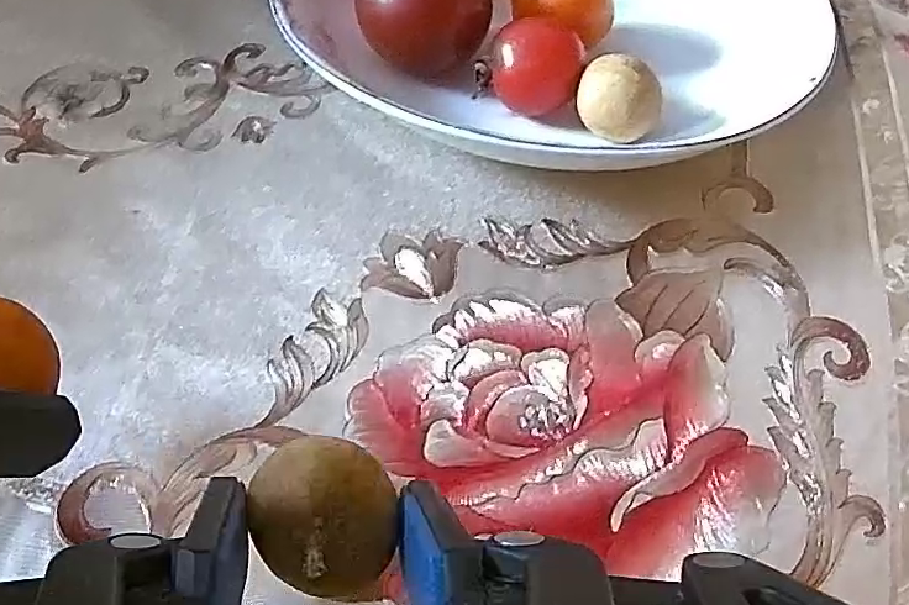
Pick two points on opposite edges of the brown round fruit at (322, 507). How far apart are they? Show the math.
Physical span: about 2.6 cm
Edges: (322, 436), (322, 598)
Apparent span = 598 - 436 = 162 px
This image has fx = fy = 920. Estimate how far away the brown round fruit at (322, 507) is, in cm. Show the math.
Distance = focal length * physical span / apparent span = 920 * 2.6 / 162 = 14.8 cm
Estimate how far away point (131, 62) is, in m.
0.31
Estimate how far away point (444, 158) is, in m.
0.27
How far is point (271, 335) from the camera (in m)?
0.23
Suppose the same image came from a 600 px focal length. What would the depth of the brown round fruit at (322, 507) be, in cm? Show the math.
Distance = focal length * physical span / apparent span = 600 * 2.6 / 162 = 9.6 cm
